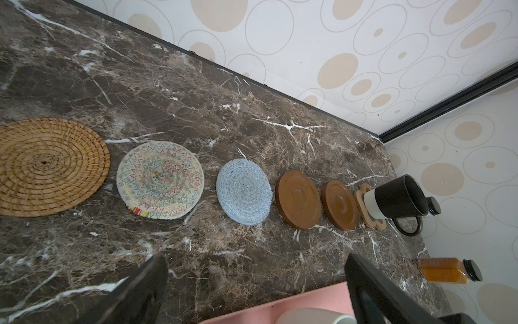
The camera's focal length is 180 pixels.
If you compare the black mug at pixel (394, 200) and the wooden disc at pixel (297, 198), the one nearest the gripper jaws is the wooden disc.
